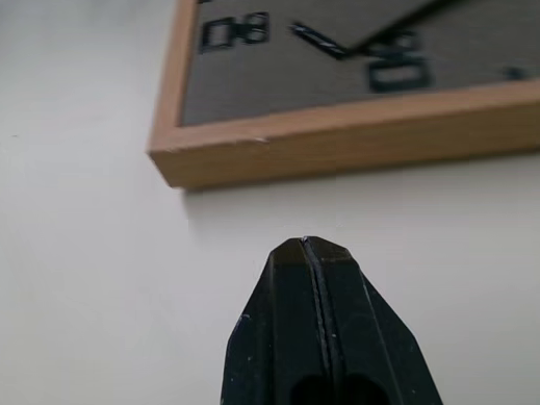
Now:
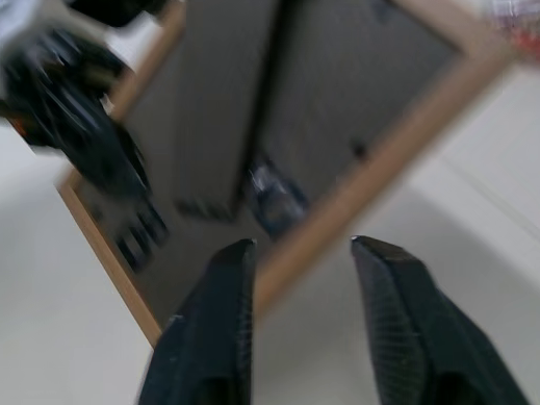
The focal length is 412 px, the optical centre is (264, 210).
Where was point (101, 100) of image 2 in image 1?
out of view
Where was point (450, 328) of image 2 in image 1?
on the gripper
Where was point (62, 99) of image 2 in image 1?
out of view
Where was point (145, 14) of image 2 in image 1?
out of view
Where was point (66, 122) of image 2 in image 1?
out of view
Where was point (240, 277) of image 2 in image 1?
on the gripper
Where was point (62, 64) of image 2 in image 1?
out of view
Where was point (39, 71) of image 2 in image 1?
out of view
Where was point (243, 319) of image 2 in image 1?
on the gripper
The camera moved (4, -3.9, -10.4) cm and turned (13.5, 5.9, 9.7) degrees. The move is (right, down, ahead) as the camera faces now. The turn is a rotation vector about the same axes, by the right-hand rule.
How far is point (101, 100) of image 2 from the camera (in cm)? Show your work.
Match in image 1: out of view, so can't triangulate
Estimated depth: about 21.5 cm
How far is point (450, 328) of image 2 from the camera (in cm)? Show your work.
Match in image 1: it moves with the camera, so can't triangulate
Estimated depth: about 6.4 cm
